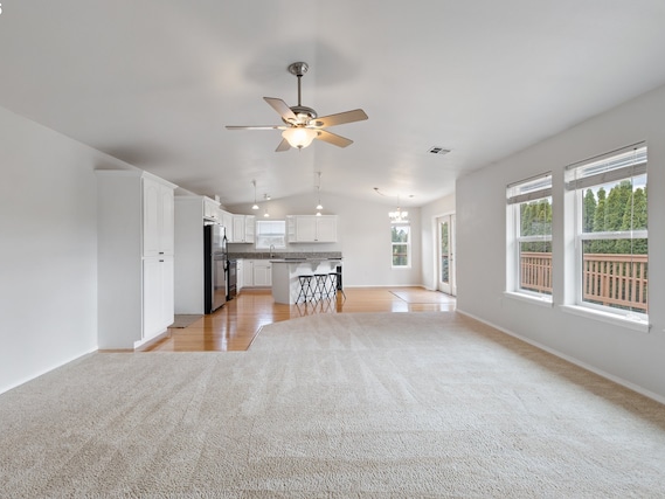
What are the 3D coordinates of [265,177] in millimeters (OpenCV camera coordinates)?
(-1301, -1408, 6789)

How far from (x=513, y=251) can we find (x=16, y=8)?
5.21 m

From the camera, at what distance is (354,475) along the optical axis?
180cm

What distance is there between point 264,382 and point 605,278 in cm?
326

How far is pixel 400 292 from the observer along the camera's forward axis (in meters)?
8.68

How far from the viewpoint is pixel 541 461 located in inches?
75.8

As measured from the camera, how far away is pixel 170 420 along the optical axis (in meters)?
2.34

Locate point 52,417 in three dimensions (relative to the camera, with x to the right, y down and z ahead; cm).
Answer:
(-193, 116, 236)

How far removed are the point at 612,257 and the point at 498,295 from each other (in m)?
1.85

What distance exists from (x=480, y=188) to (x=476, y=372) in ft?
10.3

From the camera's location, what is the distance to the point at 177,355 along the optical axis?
12.2 ft

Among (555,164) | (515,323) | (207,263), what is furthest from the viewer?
(207,263)

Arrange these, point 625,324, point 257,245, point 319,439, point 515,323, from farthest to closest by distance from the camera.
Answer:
point 257,245, point 515,323, point 625,324, point 319,439

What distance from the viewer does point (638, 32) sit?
207 cm

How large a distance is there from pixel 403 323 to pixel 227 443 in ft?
11.9

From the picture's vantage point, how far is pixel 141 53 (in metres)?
2.29

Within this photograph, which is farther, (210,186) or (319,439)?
(210,186)

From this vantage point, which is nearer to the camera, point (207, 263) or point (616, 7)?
point (616, 7)

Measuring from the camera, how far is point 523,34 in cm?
217

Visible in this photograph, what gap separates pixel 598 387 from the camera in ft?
9.53

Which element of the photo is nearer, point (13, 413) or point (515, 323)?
point (13, 413)

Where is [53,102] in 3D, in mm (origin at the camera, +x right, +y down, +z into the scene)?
(-2248, -1184, 2759)

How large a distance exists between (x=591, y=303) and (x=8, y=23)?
496 cm
